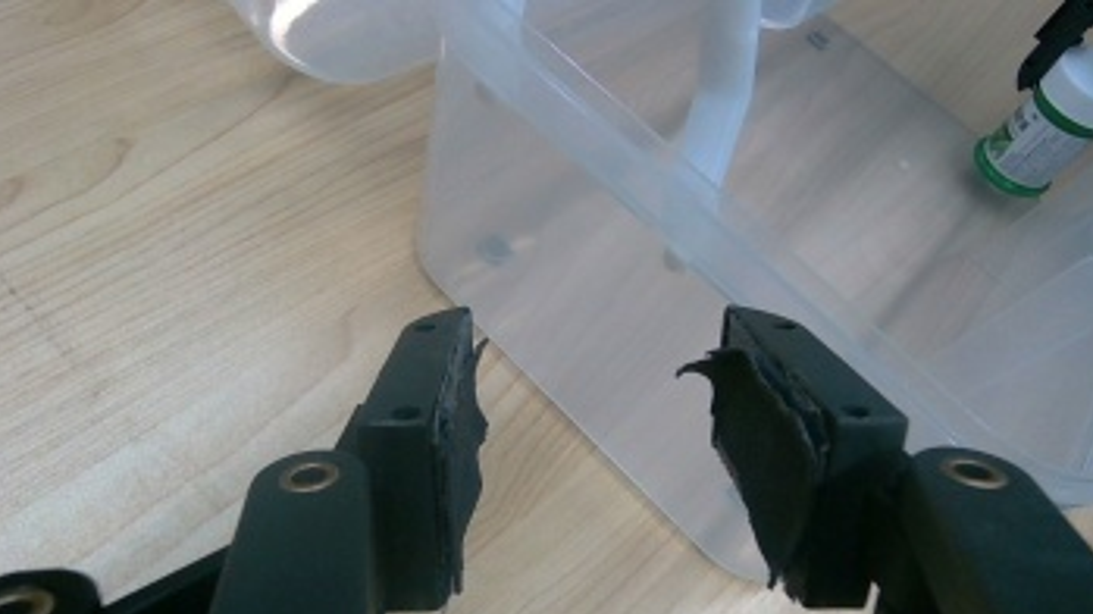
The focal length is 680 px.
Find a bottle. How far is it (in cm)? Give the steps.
Location: (1088, 92)
Opposite edges: (1035, 95), (1082, 149)
Size in the image = √((1082 - 1035)² + (149 - 95)²) = 72 px
Actual size ≈ 3.2 cm
Distance = focal length · actual size / size in the image = 680 · 3.2 / 72 = 30.2 cm
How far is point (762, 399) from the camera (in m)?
0.093
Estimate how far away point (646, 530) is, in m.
0.210
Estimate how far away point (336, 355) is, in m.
0.209
